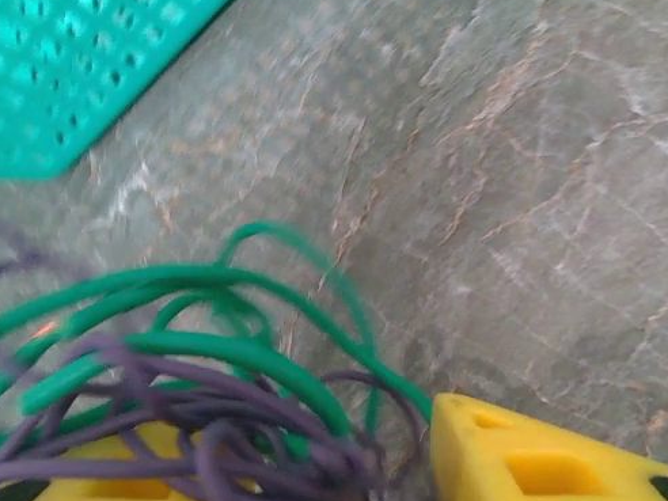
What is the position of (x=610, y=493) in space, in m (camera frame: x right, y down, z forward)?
(0.032, 0.028, 0.062)

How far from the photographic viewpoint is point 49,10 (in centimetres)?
14.7

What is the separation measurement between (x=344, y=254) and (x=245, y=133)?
0.06 meters

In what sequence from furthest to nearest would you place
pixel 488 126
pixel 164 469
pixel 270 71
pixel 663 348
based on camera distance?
pixel 270 71
pixel 488 126
pixel 663 348
pixel 164 469

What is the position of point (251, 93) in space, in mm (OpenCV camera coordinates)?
(-29, -55, 184)

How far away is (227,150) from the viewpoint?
183 mm

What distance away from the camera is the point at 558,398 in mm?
124

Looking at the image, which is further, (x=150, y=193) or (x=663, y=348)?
(x=150, y=193)

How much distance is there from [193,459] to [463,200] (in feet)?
0.33

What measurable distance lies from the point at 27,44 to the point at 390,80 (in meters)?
0.11

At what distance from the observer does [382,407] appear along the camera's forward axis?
14.1 cm

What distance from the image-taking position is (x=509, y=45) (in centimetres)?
14.6

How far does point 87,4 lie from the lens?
0.15 metres

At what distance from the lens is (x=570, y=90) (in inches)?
5.35

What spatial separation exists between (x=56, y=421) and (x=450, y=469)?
5.9 cm

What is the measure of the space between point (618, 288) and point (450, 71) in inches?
2.98

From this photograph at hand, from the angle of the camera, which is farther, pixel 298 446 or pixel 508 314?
pixel 508 314

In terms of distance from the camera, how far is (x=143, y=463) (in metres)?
0.07

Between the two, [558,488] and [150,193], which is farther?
[150,193]

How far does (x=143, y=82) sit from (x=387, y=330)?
0.434 feet

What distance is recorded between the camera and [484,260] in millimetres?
137

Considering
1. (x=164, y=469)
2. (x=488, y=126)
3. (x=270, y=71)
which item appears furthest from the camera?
(x=270, y=71)

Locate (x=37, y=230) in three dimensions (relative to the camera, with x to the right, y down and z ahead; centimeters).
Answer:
(-12.2, -0.8, 21.9)
